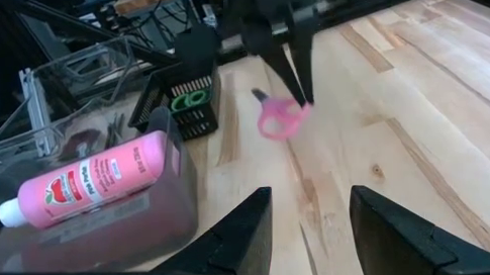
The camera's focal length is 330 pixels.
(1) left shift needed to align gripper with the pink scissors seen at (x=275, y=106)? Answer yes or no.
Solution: Yes.
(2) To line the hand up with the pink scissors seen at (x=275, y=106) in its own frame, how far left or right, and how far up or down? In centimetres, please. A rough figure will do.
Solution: Move the gripper 3 centimetres to the left and 5 centimetres down.
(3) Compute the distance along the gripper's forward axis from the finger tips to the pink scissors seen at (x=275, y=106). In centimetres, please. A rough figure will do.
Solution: Roughly 34 centimetres ahead of the tips.
